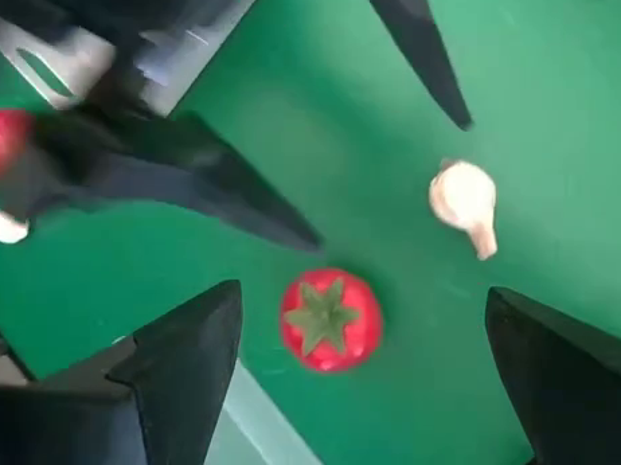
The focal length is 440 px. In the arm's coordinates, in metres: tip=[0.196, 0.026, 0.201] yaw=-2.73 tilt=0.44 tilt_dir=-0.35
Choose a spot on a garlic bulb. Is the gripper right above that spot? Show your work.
Garlic bulb: at (463, 191)
Going straight down, the gripper lands at: (440, 236)
Offset right in the picture ~ 0.015 m
Offset up in the picture ~ 0.030 m
Picture right, in the arm's axes = (cos(yaw), sin(yaw)) = (cos(-2.73), sin(-2.73)) = (-0.916, -0.400)
Picture up, in the arm's axes = (-sin(yaw), cos(yaw)) = (0.400, -0.916)
Move = offset right * picture right + offset up * picture up = 0.015 * (-0.916, -0.400) + 0.030 * (0.400, -0.916) = (-0.002, -0.033) m
Target = tip + move = (0.196, 0.026) + (-0.002, -0.033) = (0.194, -0.007) m
Distance to move = sqrt((-0.002)**2 + (-0.033)**2) = 0.033 m
Lined up (within 0.02 m)? 0.033 >= 0.02, so no
